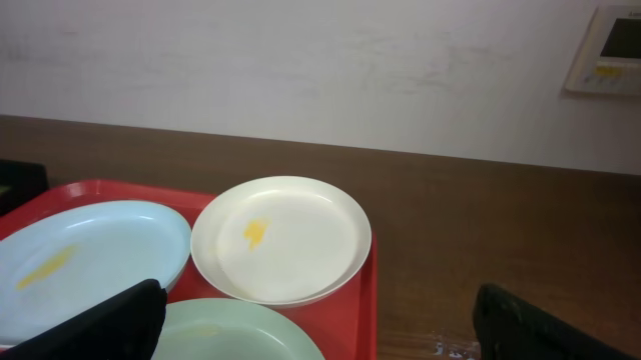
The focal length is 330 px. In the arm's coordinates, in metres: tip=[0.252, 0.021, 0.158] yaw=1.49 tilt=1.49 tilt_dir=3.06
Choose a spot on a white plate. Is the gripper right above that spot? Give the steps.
White plate: at (285, 240)
Spot straight below the gripper: below the image
Gap right in the image ≈ -0.029 m
Gap up in the image ≈ 0.212 m
Image right, in the arm's axes = (cos(yaw), sin(yaw)) = (cos(1.49), sin(1.49)) = (0.081, 0.997)
Image up, in the arm's axes = (-sin(yaw), cos(yaw)) = (-0.997, 0.081)
Move = gap right × image right + gap up × image up = -0.029 × (0.081, 0.997) + 0.212 × (-0.997, 0.081) = (-0.214, -0.012) m
Goal = tip + move = (0.252, 0.021) + (-0.214, -0.012) = (0.038, 0.009) m
Distance to move = √((-0.214)² + (-0.012)²) = 0.214 m
Lined up (within 0.02 m)? 0.214 ≥ 0.02, so no
